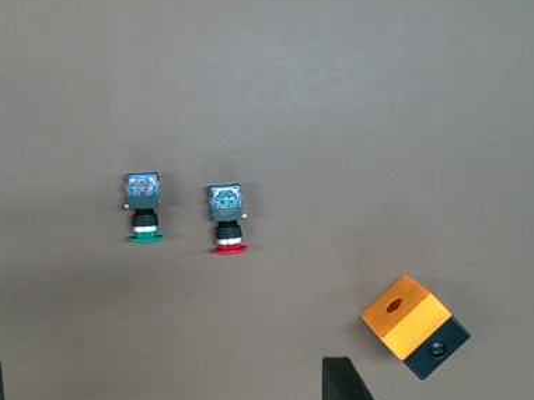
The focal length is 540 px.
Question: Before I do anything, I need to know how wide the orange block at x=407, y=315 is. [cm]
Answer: approx. 7cm

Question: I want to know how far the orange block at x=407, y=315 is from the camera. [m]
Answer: approx. 0.56m

